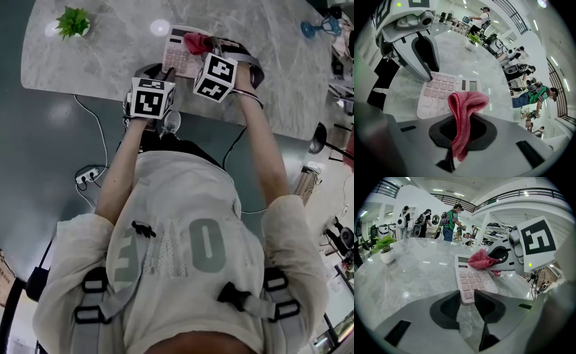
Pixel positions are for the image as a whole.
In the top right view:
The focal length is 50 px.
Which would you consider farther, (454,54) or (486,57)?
(486,57)

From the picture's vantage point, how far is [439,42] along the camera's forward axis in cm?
19.2

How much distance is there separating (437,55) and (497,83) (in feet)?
1.15

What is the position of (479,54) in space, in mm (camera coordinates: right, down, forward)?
(107, -220, 329)

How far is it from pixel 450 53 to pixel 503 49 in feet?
14.90

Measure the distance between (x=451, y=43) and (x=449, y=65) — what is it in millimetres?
163

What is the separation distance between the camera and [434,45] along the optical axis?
100 millimetres

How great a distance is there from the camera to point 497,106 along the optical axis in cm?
23.2

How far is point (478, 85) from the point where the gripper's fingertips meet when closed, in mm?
80

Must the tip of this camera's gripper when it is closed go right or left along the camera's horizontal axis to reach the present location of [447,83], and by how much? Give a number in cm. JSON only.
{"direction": "left", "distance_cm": 3.6}

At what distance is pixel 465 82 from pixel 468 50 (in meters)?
0.24

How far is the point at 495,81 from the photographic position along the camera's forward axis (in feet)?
0.98

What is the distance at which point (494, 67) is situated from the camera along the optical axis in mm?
389

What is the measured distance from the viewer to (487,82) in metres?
0.25

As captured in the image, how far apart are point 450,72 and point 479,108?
136mm

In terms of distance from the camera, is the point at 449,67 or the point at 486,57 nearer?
the point at 449,67

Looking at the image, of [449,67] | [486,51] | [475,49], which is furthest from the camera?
[486,51]

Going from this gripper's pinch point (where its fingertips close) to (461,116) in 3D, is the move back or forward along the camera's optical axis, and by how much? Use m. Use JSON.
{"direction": "back", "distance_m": 0.027}

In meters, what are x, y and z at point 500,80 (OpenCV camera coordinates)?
(0.272, -0.045, 0.353)

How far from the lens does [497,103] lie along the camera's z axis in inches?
9.43

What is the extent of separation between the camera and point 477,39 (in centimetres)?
22.0

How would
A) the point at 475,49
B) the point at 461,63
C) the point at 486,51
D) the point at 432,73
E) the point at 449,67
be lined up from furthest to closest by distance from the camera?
the point at 486,51 > the point at 475,49 > the point at 461,63 > the point at 449,67 > the point at 432,73

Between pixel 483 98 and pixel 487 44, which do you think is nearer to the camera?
pixel 483 98

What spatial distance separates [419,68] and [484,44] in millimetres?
4150

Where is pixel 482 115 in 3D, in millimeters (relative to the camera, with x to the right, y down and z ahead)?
(33, 53, 85)

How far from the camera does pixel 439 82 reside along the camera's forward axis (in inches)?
4.86

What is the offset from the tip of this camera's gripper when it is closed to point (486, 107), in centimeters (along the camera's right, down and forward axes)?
(9.6, 3.3, 8.6)
